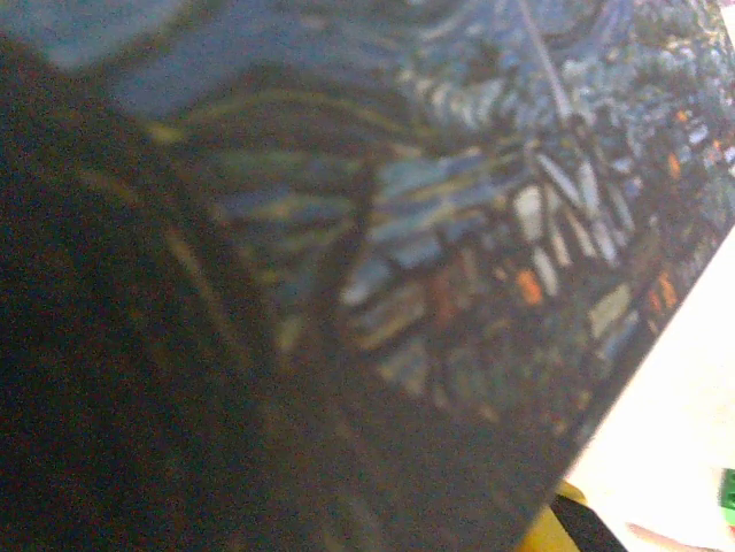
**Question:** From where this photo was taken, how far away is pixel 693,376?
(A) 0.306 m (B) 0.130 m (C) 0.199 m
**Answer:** (A)

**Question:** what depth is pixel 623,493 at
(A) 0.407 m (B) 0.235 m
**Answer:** (B)

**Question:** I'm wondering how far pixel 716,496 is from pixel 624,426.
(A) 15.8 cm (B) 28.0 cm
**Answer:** (A)

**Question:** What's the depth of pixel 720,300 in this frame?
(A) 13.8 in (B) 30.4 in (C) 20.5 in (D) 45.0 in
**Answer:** (A)

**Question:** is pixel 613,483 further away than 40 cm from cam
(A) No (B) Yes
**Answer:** (A)

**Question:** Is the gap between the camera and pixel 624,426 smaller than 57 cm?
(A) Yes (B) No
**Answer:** (A)

